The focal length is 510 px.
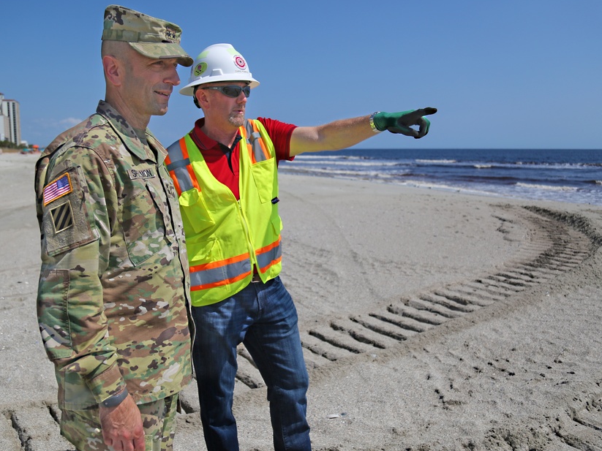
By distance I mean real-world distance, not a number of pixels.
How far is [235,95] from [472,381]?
2693 millimetres

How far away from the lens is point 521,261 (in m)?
7.01

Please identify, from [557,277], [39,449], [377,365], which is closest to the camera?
[39,449]

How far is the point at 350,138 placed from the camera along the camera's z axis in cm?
263

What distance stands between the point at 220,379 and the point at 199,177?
2.97 feet

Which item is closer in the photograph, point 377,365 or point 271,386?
point 271,386

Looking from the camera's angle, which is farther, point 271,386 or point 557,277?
point 557,277

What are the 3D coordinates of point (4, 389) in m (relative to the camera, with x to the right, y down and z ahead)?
(-2.06, 1.14, 3.60)

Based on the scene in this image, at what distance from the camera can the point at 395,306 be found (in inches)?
211

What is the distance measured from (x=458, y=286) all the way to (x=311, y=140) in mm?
3973

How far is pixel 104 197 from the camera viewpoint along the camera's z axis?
5.06ft

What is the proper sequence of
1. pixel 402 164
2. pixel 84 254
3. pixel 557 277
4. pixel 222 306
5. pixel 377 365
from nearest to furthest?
1. pixel 84 254
2. pixel 222 306
3. pixel 377 365
4. pixel 557 277
5. pixel 402 164

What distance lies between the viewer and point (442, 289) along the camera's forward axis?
5.88m

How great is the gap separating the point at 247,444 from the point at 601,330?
3.31 meters

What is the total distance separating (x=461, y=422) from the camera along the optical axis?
3.18 meters

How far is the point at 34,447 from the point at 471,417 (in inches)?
103

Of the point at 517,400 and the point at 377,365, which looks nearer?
the point at 517,400

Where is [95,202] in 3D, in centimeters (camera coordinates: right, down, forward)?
(-61, -7, 152)

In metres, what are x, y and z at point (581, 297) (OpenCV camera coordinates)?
(2.95, 0.75, 5.36)

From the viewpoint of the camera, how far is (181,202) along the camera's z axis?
227cm

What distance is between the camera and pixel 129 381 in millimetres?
1653

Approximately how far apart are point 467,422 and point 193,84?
2.55m

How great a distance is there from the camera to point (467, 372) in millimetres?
3887
